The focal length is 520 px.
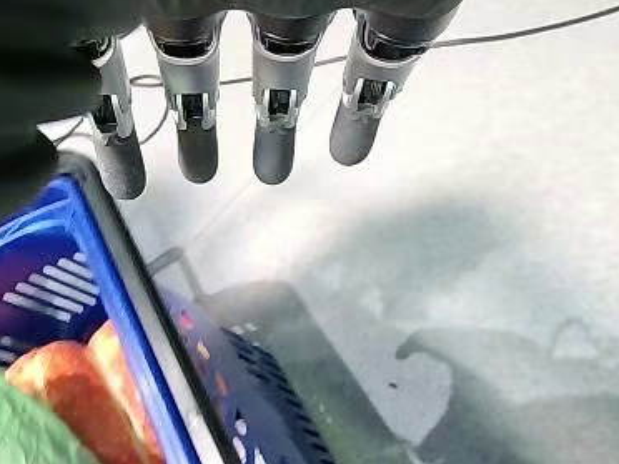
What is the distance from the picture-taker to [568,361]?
21.53 inches

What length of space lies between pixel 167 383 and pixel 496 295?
453 mm

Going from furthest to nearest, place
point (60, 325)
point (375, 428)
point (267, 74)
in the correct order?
point (375, 428), point (60, 325), point (267, 74)

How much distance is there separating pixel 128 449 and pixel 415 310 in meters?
0.378

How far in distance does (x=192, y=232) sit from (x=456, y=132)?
1.178 feet

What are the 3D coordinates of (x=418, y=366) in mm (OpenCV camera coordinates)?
(116, 146, 574)

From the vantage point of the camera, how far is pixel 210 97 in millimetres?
154

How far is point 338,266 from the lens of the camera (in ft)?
2.134

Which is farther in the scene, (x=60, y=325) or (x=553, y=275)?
(x=553, y=275)

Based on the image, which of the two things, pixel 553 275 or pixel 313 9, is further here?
pixel 553 275

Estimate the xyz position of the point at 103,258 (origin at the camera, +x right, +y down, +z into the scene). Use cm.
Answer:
(-10.0, 1.2, 24.8)

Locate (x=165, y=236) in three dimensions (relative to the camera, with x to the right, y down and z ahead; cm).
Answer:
(-20.7, 0.6, 74.5)

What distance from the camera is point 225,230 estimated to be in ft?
2.360

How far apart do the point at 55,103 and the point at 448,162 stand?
0.642 metres

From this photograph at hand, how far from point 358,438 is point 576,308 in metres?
0.254

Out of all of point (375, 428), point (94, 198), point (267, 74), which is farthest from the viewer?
point (375, 428)

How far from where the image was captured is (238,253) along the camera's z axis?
696 millimetres

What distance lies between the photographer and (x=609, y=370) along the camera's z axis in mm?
537

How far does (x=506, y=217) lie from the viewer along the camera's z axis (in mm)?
622

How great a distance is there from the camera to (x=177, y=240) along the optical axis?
735 mm

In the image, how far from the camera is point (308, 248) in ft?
2.205

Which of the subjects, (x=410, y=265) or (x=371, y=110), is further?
(x=410, y=265)

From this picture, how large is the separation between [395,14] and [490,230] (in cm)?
54.3
